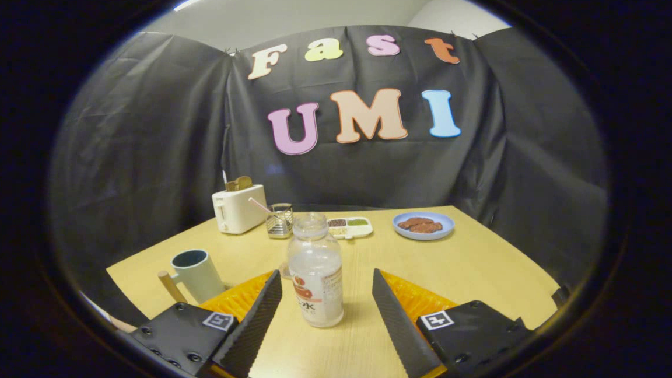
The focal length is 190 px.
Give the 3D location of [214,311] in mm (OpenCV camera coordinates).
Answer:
(-66, 75, 66)

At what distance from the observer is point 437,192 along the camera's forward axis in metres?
0.786

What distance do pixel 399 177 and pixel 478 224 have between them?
1.494ft

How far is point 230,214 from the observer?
22.86 inches

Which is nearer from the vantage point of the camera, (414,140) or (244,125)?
(414,140)

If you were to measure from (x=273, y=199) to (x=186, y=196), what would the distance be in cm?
53.8

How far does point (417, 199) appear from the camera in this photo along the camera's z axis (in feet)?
2.725

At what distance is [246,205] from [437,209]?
2.380ft

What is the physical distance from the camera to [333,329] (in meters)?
0.195

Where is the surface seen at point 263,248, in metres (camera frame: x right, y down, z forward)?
(-0.201, 0.187, 0.483)

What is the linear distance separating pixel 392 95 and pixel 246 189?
32.05 inches

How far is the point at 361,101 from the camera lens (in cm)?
84.4

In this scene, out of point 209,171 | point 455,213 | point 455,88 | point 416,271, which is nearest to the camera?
point 416,271

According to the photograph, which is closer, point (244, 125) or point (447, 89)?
point (447, 89)

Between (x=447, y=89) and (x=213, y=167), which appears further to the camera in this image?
(x=213, y=167)

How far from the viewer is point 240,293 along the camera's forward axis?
0.092m

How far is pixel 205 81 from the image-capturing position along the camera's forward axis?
0.864 meters

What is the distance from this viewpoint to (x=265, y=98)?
3.284ft

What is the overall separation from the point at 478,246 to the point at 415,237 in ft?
0.580

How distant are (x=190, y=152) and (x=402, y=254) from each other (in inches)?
46.99

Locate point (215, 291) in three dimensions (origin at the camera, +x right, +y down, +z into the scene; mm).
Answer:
(-205, 195, 230)

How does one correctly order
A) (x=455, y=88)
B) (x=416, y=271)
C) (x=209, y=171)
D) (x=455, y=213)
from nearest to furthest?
(x=416, y=271) < (x=455, y=213) < (x=455, y=88) < (x=209, y=171)

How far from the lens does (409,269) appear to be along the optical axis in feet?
1.083
